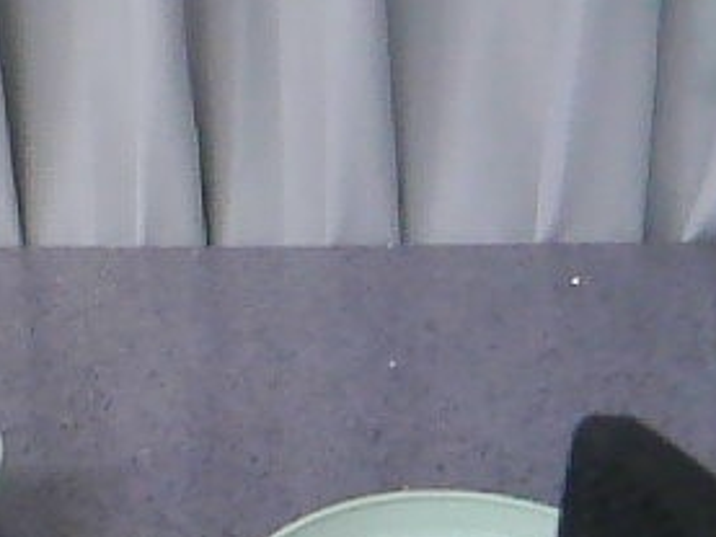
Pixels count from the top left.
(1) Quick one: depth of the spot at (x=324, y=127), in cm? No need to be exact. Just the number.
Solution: 83
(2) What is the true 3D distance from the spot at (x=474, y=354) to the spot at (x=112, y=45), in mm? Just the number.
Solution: 299
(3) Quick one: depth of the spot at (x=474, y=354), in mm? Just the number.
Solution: 740
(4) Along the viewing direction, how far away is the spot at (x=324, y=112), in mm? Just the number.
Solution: 827
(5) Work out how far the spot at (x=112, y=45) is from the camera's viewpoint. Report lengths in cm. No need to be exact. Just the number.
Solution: 80
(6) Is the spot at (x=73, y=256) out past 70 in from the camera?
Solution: no
